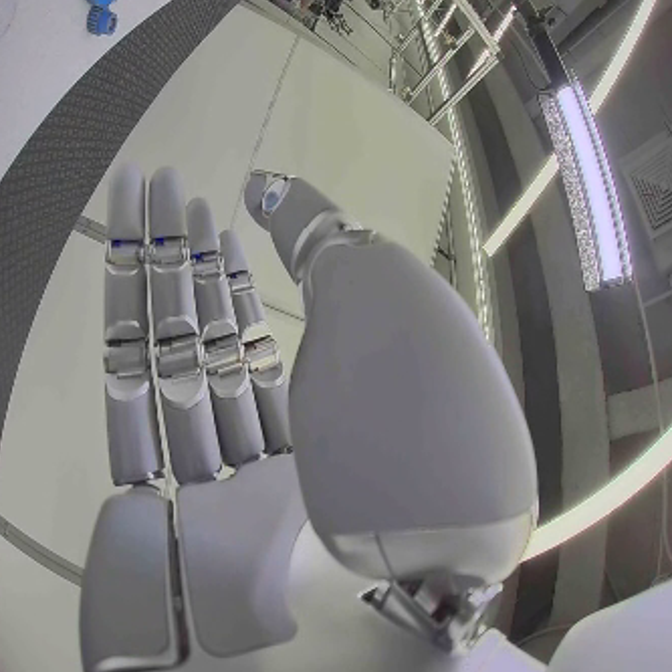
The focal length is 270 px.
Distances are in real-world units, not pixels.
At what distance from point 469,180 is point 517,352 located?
4.254 feet

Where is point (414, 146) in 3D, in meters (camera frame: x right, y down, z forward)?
(0.411, -0.750, 1.202)

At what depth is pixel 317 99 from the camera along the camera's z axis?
1.018 m

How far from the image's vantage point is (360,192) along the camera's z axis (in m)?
1.198

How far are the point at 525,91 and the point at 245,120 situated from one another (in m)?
3.038

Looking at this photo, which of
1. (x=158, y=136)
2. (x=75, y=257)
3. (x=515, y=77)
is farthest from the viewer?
(x=515, y=77)

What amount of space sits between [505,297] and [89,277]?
2840 mm

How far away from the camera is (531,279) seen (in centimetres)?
215.2

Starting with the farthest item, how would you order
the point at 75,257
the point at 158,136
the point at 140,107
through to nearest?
the point at 158,136, the point at 75,257, the point at 140,107

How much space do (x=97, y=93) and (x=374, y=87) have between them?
124.2 centimetres

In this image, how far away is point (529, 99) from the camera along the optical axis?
2.029 meters

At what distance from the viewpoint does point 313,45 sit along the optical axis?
926mm

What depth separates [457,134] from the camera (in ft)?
6.843

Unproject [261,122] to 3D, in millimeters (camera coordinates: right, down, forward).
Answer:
(-311, -719, 971)

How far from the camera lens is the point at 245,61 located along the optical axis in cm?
86.8

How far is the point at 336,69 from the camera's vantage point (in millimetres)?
991

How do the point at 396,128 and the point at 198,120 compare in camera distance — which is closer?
the point at 198,120

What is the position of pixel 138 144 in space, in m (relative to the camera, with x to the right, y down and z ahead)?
(-0.813, -0.611, 0.811)

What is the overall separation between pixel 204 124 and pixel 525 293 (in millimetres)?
2684

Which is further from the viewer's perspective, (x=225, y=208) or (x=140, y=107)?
(x=225, y=208)

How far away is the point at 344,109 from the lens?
1061mm

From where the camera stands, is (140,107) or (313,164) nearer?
(140,107)

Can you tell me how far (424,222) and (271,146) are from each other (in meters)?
0.833
